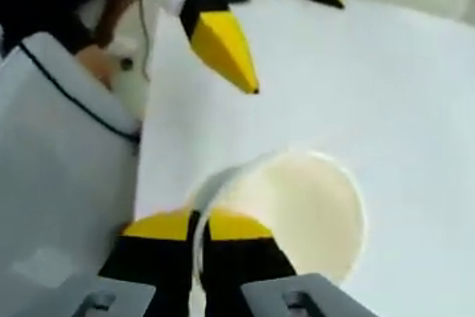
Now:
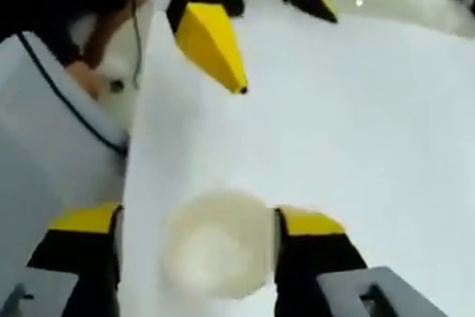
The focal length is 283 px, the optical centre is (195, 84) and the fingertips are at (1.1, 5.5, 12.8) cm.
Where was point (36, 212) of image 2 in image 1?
[53, 200]
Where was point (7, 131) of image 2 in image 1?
[25, 133]
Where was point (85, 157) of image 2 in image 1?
[99, 149]
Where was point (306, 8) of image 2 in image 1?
out of view
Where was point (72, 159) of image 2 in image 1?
[86, 151]
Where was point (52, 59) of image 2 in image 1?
[62, 57]
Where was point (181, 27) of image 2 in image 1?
[195, 35]
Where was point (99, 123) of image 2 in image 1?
[111, 117]
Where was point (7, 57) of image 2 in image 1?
[18, 70]
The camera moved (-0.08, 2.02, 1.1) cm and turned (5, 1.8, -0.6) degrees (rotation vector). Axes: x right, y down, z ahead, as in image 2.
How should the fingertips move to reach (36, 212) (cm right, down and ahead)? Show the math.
Match in image 1: (53, 200)
Lens distortion: too large to triangulate
Estimated depth: about 19.3 cm
Right of the camera: about -13.4 cm
Down from the camera: about 10.8 cm
From the fingertips = (right, down, depth) - fingertips = (-13.4, 10.8, 19.3) - (1.1, 5.5, 12.8) = (-14.5, 5.3, 6.5) cm
Between the fingers? no
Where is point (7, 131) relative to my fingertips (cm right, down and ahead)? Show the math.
Match in image 1: (25, 133)
Lens distortion: noticeable, but triangulation still works here
Corrected for the turn = (25, 133) rotated by (-5, -1.8, 0.6) degrees = (9, 158)
Parallax in y = 158 - 131 = 27 px
Pixels from centre = 158 - 84 = 74 px
Depth = (focal length * move down - pixels from centre * move ahead) / parallax = (283 * 2.02 - 74 * 1.1) / 27 = (571.66 - 81.4) / 27 = 490.26 / 27 = 18.2 cm
Right of the camera: about -14.6 cm
Down from the camera: about 3.6 cm
From the fingertips = (right, down, depth) - fingertips = (-14.6, 3.6, 18.2) - (1.1, 5.5, 12.8) = (-15.7, -1.9, 5.4) cm
Between the fingers? no
